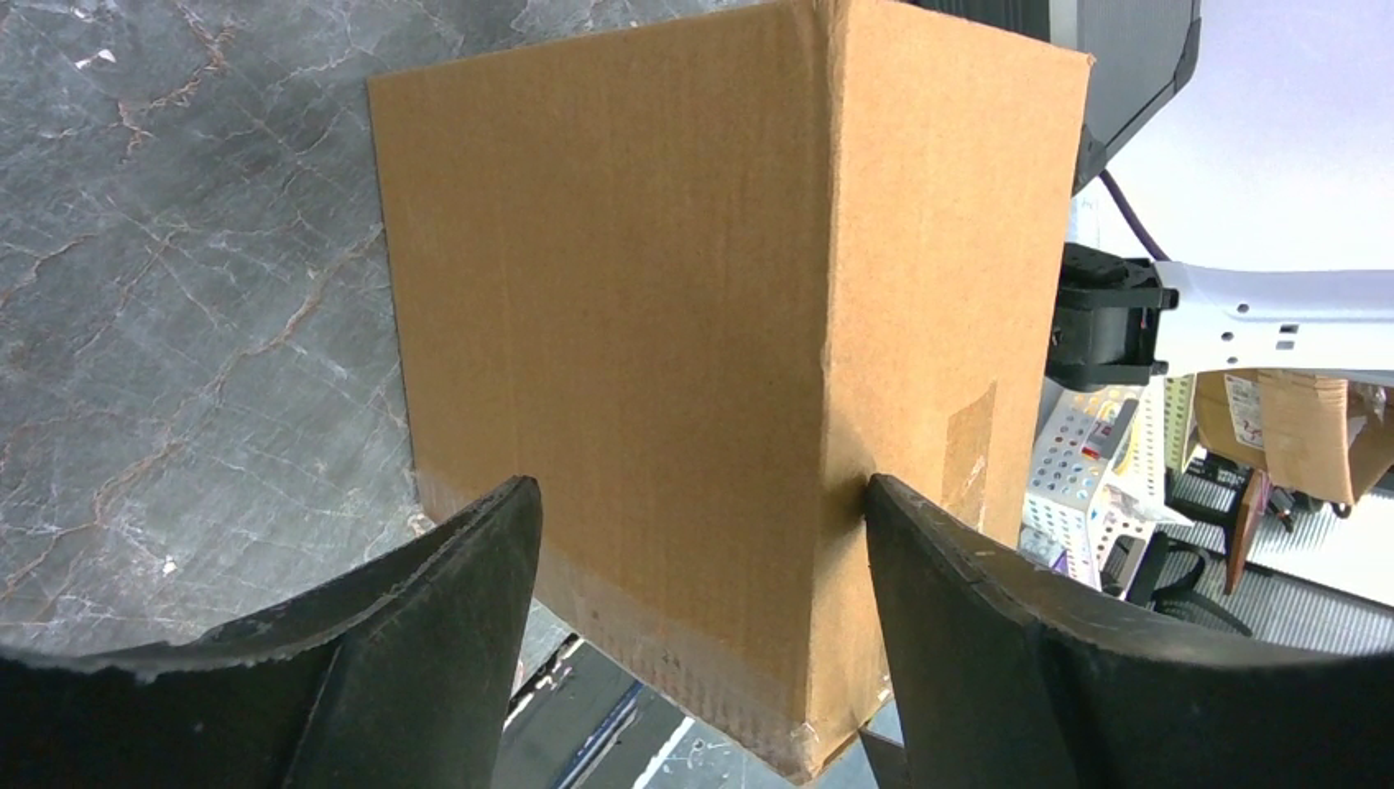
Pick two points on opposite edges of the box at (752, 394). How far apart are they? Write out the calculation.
Real span ≈ 21.7 cm
Opposite edges: (413, 437), (1043, 359)
Apparent span = √((1043 - 413)² + (437 - 359)²) = 635 px
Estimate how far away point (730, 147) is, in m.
0.128
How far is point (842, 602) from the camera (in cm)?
14.7
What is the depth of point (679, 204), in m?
0.140
